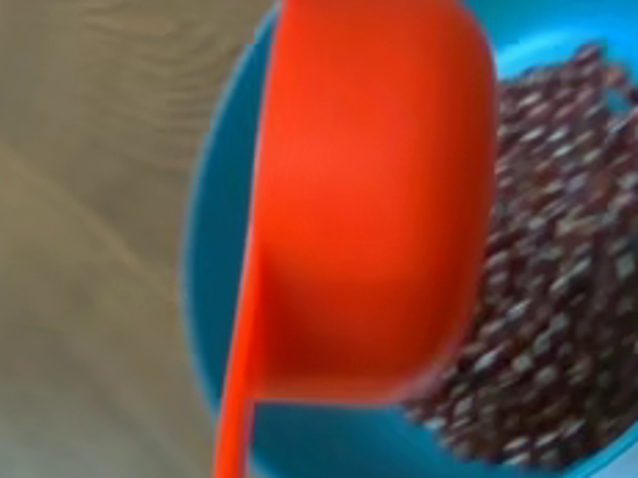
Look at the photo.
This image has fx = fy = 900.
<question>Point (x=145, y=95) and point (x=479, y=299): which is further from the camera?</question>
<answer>point (x=145, y=95)</answer>
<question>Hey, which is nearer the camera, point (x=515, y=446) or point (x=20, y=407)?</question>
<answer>point (x=515, y=446)</answer>
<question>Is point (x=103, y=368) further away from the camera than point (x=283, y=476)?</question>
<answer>yes</answer>
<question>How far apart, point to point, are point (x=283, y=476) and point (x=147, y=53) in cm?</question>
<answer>36.7</answer>
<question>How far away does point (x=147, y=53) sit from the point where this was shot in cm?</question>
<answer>52.6</answer>
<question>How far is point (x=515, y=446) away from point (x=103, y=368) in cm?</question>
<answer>27.8</answer>
